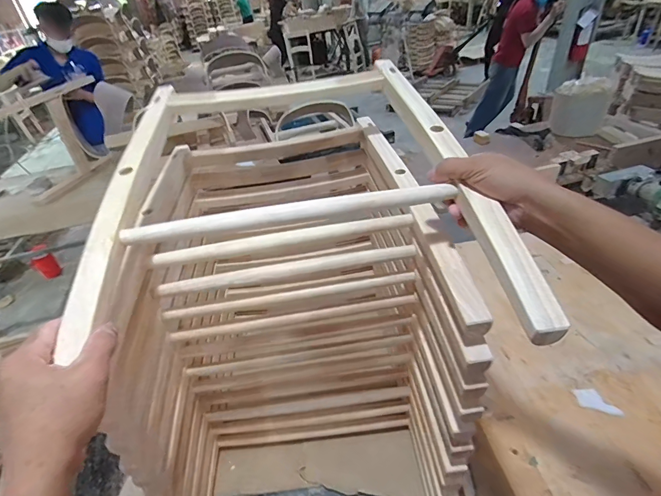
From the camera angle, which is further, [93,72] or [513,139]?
[93,72]

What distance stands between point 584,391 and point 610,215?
525 mm

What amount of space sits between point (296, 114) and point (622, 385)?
208.2cm

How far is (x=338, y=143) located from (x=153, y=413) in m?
0.623

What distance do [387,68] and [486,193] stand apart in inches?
15.62

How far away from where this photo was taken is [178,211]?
0.716m

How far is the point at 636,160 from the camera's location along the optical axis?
141.6 cm

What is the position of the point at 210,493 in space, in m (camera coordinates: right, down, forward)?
(-0.230, 0.466, 0.693)

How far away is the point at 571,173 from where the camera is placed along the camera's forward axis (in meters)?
1.473

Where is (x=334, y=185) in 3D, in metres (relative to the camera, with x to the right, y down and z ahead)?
(0.007, -0.147, 0.866)

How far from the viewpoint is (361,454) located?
80.3 centimetres

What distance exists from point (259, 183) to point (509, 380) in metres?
0.686

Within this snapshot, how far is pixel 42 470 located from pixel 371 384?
1.835ft

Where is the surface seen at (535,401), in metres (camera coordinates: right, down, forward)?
(0.400, 0.300, 0.744)

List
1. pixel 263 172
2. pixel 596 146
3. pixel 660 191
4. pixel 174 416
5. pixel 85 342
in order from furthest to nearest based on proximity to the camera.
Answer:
pixel 596 146
pixel 660 191
pixel 263 172
pixel 174 416
pixel 85 342

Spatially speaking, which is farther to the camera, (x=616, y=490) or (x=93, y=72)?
(x=93, y=72)

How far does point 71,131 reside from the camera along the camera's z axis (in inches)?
89.76

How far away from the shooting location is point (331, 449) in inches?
31.59

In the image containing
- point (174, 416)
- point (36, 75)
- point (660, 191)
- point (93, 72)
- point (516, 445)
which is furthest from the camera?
point (93, 72)

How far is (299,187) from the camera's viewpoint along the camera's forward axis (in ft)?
2.854

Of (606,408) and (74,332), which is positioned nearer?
(74,332)

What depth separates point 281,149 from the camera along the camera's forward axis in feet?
2.724

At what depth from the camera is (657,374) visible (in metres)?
0.762
